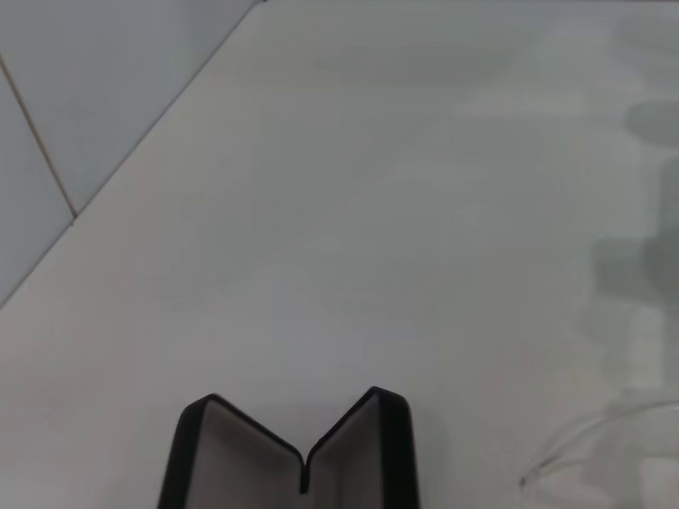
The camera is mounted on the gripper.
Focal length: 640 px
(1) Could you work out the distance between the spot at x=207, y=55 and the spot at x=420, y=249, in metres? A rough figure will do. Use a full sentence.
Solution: The 3D distance between the spot at x=207, y=55 and the spot at x=420, y=249 comes to 0.33 meters.
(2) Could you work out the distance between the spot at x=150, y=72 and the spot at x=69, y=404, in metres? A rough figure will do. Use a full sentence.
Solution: The 3D distance between the spot at x=150, y=72 and the spot at x=69, y=404 comes to 0.28 meters.
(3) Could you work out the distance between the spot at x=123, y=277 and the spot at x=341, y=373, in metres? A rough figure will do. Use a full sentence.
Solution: The 3D distance between the spot at x=123, y=277 and the spot at x=341, y=373 comes to 0.16 meters.
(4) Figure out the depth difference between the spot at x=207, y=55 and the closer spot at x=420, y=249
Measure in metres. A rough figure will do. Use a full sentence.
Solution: Measured from the camera, the spot at x=207, y=55 sits behind the spot at x=420, y=249 by 0.21 meters.
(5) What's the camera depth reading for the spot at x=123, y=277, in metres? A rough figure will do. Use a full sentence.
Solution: In camera coordinates, the spot at x=123, y=277 has a depth of 0.41 meters.
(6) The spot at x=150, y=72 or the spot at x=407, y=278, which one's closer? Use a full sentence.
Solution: Of the spot at x=407, y=278 and the spot at x=150, y=72, the camera is closer to the spot at x=407, y=278.
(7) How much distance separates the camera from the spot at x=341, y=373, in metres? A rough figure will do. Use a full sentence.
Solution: From the viewpoint of this photo, the spot at x=341, y=373 is 0.34 meters away.
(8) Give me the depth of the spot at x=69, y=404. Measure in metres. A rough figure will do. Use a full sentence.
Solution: Along the camera's viewing axis, the spot at x=69, y=404 is 0.34 meters out.
